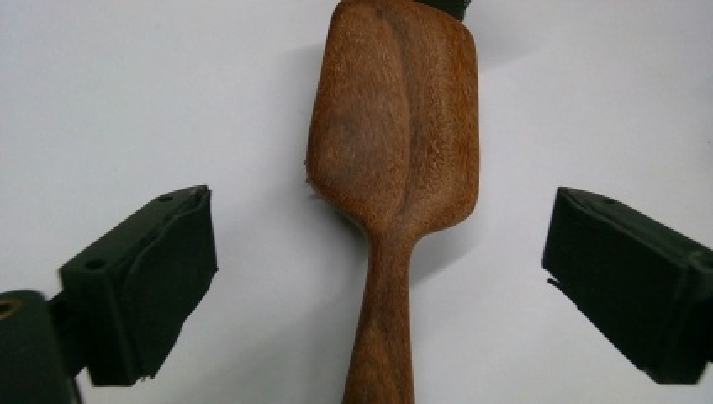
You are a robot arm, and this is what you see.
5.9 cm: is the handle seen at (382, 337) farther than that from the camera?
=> yes
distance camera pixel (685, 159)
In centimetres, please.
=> roughly 26.8 cm
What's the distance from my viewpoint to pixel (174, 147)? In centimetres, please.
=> roughly 18.4 cm
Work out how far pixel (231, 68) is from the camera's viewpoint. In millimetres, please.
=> roughly 216 mm
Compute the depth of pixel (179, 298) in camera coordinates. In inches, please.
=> roughly 3.1 in
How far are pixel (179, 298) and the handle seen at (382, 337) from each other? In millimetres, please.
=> roughly 81 mm
